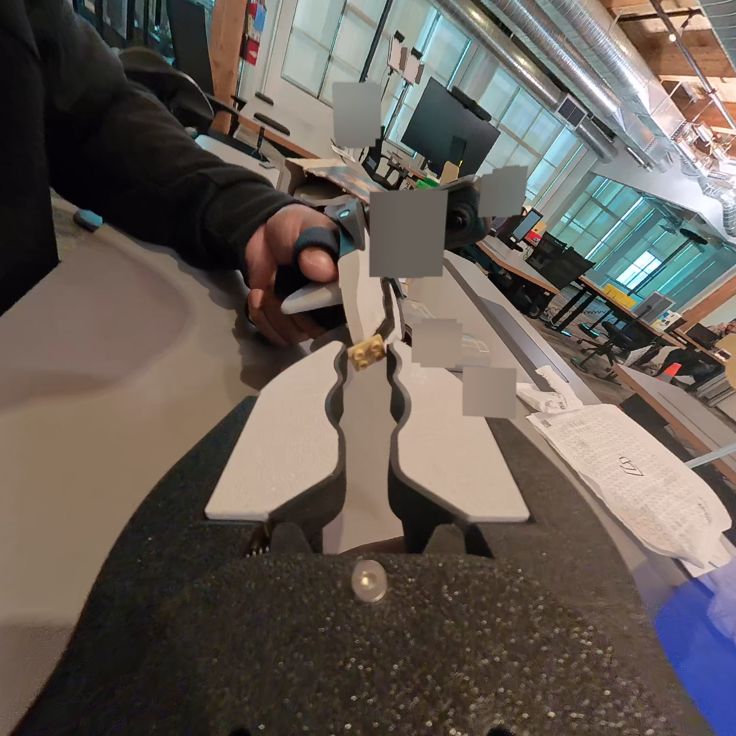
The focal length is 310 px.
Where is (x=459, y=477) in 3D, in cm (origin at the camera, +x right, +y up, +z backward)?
(2.1, -2.5, -7.1)

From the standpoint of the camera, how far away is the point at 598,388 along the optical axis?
3.546 meters

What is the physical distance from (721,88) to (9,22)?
6.258 meters

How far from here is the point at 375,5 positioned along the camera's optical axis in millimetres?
4482

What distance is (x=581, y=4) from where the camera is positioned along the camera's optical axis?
3328mm

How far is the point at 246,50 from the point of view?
218.6 centimetres

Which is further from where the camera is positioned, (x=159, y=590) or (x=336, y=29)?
(x=336, y=29)

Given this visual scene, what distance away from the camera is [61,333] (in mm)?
190

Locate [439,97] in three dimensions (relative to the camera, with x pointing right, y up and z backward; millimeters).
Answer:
(1038, 3940, -4505)

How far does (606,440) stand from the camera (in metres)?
0.398

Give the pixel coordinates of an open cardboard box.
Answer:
(318, 175)

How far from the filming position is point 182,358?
0.217 metres

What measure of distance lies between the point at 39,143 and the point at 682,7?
5.693 metres

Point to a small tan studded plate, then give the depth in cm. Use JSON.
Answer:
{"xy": [365, 352], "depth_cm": 13.6}

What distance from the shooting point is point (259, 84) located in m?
4.487

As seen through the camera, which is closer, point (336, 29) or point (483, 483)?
point (483, 483)

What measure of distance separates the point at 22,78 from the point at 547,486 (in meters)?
0.330

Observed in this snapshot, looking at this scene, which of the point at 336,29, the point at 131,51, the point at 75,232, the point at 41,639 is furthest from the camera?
the point at 336,29

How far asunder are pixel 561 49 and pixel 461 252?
3393mm

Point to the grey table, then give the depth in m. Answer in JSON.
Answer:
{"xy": [99, 358], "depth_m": 0.190}
